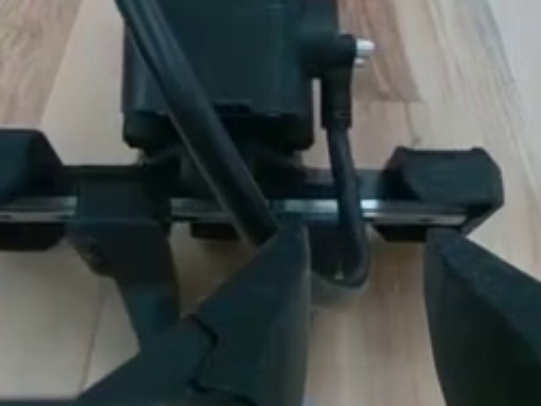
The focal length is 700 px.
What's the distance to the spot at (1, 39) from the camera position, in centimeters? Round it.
34 cm
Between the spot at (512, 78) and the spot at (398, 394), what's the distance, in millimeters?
174 mm
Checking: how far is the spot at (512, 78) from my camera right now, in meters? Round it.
0.33 m
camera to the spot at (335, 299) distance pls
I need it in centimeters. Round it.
26 cm
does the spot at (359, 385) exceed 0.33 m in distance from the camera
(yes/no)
No
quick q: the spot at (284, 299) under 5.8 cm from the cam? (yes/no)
No
